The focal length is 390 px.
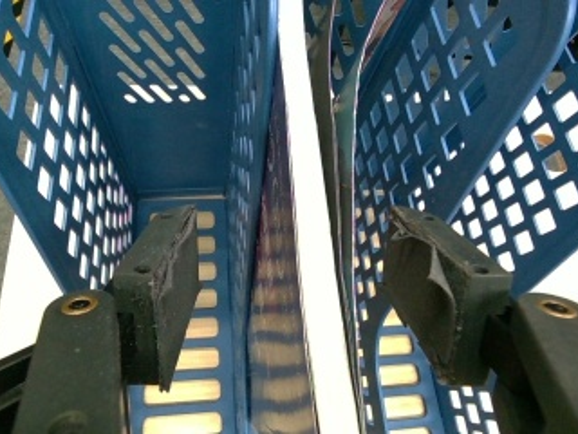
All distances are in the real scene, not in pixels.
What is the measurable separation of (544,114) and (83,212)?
252 mm

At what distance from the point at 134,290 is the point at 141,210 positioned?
0.295m

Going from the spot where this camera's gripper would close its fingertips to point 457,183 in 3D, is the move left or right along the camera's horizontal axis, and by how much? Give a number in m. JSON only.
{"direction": "right", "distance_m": 0.067}

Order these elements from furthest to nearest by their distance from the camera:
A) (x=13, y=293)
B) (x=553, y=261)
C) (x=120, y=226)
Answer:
(x=13, y=293)
(x=120, y=226)
(x=553, y=261)

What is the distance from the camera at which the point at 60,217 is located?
168 mm

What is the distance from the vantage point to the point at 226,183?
35.5 cm

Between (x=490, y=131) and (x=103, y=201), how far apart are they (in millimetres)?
208

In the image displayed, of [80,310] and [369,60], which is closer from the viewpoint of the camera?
[80,310]

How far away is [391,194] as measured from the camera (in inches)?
8.70

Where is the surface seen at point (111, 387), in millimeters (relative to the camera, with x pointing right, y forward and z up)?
(-24, 51, -23)

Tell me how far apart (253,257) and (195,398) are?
17.7 centimetres

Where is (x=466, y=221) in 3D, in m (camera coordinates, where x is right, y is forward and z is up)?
(0.126, 0.289, -0.003)

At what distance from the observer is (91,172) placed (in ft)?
0.685

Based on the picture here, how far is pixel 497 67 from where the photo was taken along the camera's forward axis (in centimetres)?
13.9

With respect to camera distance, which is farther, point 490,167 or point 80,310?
point 490,167

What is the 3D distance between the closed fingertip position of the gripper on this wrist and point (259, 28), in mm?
67

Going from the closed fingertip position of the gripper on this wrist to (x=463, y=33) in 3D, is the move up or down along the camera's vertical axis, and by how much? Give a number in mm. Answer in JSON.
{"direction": "up", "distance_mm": 78}

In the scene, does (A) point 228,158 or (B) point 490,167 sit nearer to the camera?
(B) point 490,167

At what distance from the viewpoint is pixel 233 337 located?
0.991 feet

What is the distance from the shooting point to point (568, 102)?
0.486m

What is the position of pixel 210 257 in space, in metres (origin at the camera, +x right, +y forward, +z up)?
(-0.070, 0.342, -0.036)

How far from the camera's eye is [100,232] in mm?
224

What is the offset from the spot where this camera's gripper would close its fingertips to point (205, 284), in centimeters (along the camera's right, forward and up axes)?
(-7.3, 21.9, -5.1)

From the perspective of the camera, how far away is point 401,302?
99mm

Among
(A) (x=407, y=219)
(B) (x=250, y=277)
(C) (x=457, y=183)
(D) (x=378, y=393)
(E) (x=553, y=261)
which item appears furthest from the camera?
(D) (x=378, y=393)

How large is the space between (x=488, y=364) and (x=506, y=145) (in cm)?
21.2

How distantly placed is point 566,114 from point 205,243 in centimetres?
44.1
